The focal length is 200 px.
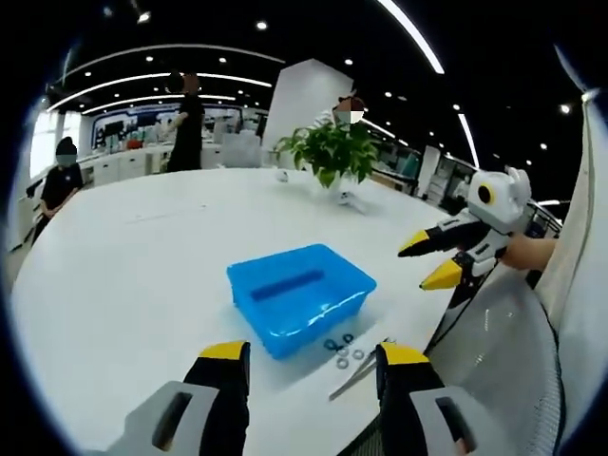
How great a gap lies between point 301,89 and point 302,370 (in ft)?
10.340

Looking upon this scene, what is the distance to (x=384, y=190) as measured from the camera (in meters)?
1.423

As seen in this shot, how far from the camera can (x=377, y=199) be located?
3.467 ft

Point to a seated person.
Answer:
(59,182)

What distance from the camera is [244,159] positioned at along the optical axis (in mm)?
2069

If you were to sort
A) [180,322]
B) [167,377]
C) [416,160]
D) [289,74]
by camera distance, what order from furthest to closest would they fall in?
[289,74]
[416,160]
[180,322]
[167,377]

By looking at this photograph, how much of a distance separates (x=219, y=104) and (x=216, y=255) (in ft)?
17.686

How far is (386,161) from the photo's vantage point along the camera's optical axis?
15.325 ft

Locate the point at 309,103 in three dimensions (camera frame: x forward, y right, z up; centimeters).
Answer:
(234.7, -9.4, 206.0)

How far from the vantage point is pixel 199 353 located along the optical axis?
0.562 ft

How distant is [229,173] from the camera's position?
0.901 metres

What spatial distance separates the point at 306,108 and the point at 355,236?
2681 millimetres

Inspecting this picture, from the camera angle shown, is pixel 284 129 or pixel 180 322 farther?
pixel 284 129

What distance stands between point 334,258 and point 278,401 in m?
0.221

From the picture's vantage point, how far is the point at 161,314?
193mm

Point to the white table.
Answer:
[123, 275]

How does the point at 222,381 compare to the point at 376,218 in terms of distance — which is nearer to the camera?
the point at 222,381

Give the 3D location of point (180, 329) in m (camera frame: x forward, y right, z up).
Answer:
(0.189, -0.164, -0.101)

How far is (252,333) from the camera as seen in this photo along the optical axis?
0.218 m
